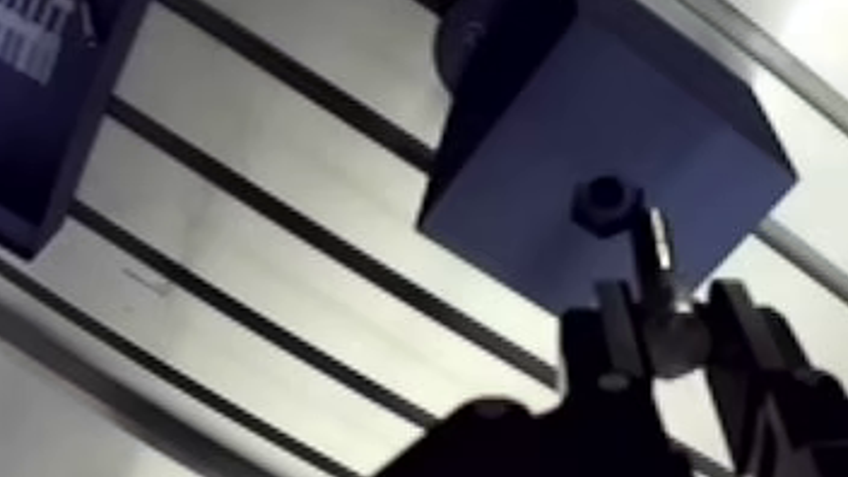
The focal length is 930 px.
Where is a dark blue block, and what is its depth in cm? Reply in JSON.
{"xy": [593, 95], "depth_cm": 22.9}
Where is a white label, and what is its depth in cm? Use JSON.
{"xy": [3, 18], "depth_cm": 29.0}
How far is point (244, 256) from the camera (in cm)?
34.1
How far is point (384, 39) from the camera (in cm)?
29.8
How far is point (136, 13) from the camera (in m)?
0.283
